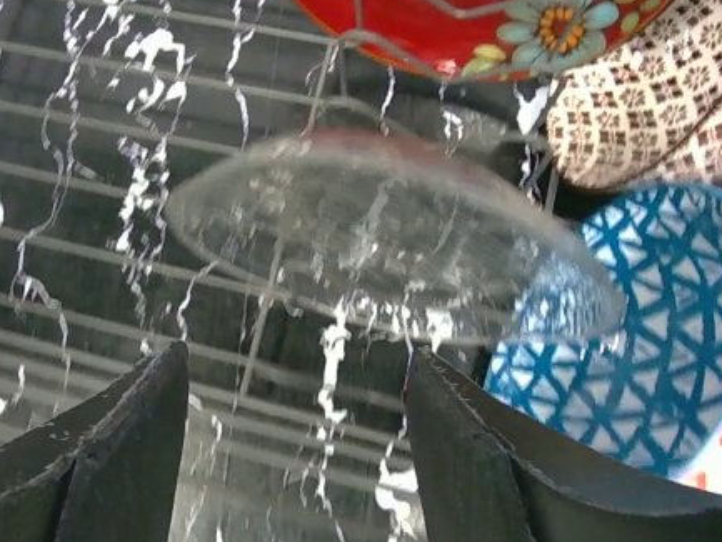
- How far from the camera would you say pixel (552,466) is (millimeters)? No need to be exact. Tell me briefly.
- About 83 millimeters from the camera.
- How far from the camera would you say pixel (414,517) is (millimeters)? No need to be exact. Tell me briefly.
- About 284 millimeters from the camera.
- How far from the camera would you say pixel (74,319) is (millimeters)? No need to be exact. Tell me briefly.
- About 301 millimeters from the camera.
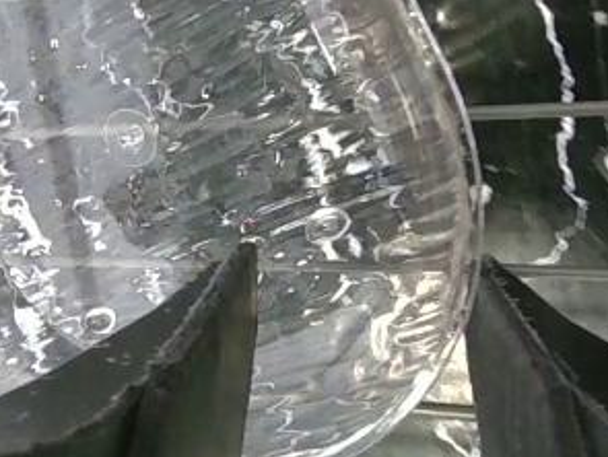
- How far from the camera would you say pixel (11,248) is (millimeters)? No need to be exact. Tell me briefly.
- About 224 millimeters from the camera.
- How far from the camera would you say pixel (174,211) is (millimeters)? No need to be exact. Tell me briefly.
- About 199 millimeters from the camera.
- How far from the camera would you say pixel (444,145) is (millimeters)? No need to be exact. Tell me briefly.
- About 164 millimeters from the camera.
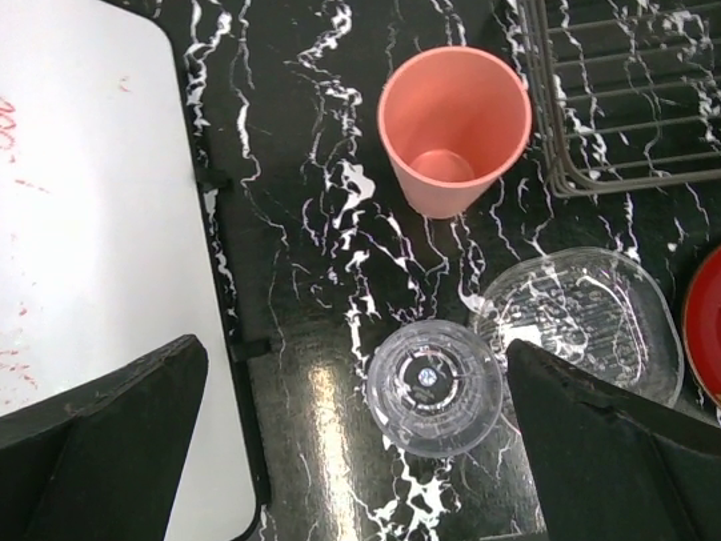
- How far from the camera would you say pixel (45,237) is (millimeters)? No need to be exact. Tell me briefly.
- About 316 millimeters from the camera.
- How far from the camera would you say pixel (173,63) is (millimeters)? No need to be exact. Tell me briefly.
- About 436 millimeters from the camera.
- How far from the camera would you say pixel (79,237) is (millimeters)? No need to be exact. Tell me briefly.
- About 332 millimeters from the camera.
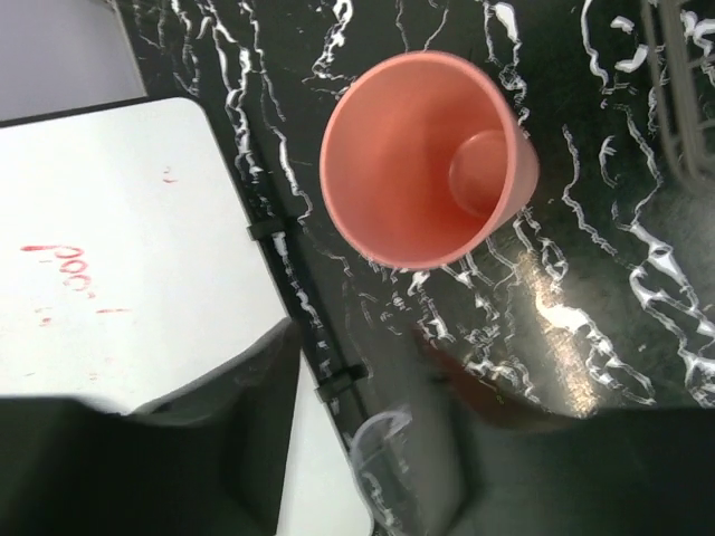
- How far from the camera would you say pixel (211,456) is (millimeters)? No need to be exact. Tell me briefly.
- About 64 millimeters from the camera.
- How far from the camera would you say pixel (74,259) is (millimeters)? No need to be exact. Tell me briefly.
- About 320 millimeters from the camera.
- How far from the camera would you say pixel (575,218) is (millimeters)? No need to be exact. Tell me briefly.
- About 263 millimeters from the camera.
